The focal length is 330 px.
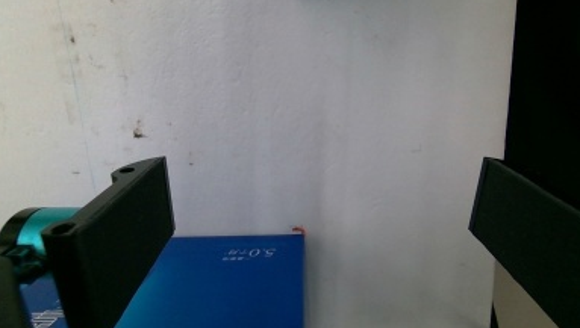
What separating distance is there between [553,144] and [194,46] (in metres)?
0.345

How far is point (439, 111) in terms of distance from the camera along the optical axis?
223 millimetres

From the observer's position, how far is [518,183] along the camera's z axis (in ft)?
0.264

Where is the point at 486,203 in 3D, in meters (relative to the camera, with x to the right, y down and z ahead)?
(0.056, 0.011, 0.092)

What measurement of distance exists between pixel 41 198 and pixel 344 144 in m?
0.230

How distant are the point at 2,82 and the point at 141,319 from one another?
0.659 ft

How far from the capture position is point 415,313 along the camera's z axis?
10.04 inches

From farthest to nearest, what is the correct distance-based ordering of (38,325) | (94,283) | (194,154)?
1. (194,154)
2. (38,325)
3. (94,283)

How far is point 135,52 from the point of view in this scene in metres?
0.223

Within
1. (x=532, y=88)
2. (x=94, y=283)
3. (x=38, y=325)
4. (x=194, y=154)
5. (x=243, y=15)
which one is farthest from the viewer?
(x=532, y=88)

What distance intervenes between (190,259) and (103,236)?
0.510ft

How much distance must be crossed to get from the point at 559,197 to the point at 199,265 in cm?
18.7

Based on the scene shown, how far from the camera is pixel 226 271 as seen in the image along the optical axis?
7.81 inches

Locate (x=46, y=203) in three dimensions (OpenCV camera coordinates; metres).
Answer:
(-0.185, 0.030, 0.249)

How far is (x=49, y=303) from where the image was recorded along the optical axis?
6.65 inches

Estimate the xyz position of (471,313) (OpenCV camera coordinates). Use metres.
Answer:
(0.142, 0.117, 0.253)

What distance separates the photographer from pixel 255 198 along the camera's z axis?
0.790 ft

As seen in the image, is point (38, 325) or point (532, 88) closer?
point (38, 325)

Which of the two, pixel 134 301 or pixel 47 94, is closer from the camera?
pixel 134 301

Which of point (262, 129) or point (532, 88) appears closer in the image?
point (262, 129)

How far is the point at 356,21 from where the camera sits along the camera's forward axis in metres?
0.213

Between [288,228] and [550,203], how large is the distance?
18.7 cm

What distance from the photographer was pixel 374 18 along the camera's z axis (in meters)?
0.213
